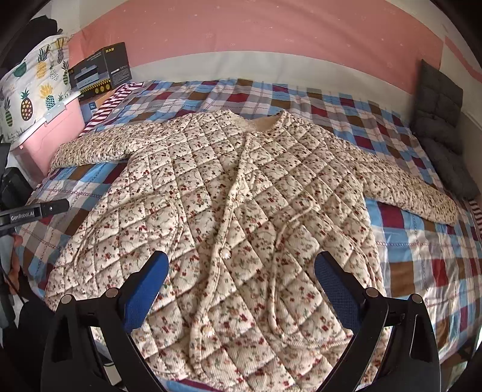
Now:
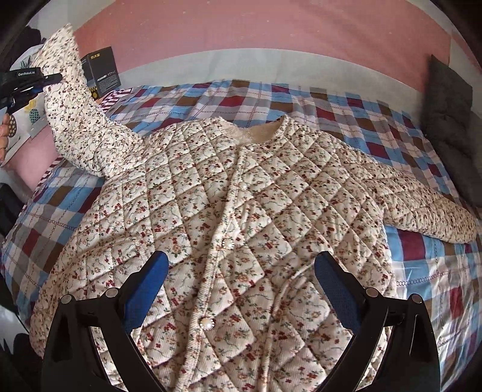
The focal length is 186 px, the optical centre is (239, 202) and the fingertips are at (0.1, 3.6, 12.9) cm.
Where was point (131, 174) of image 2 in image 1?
[154, 147]
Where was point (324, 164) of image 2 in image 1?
[314, 148]
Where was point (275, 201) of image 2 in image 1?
[275, 171]
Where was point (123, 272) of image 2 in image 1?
[156, 218]
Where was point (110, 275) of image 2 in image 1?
[142, 222]
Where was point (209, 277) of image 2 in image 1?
[227, 219]
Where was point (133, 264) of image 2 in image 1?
[164, 211]
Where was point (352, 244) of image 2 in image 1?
[334, 203]
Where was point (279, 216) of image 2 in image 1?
[278, 182]
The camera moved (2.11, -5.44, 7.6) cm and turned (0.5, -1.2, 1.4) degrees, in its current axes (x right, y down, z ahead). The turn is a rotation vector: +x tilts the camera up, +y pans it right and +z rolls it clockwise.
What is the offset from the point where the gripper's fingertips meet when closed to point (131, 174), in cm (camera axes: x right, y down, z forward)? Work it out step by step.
Match in image 1: (154, 147)
Lens distortion: too large to triangulate
Depth ≈ 28.3 cm
Right of the camera ≈ -18.9 cm
Down from the camera ≈ -4.9 cm
From the fingertips = (right, down, depth) - fingertips = (-18.9, -4.9, 28.3) - (0.1, 3.6, 12.9) = (-19.0, -8.5, 15.4) cm
Between the fingers? no
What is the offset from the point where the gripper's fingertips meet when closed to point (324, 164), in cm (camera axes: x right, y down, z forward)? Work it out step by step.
Match in image 1: (314, 148)
Lens distortion: too large to triangulate
Depth ≈ 30.7 cm
Right of the camera ≈ 15.5 cm
Down from the camera ≈ -6.8 cm
From the fingertips = (right, down, depth) - fingertips = (15.5, -6.8, 30.7) - (0.1, 3.6, 12.9) = (15.4, -10.4, 17.8) cm
Between the fingers? no
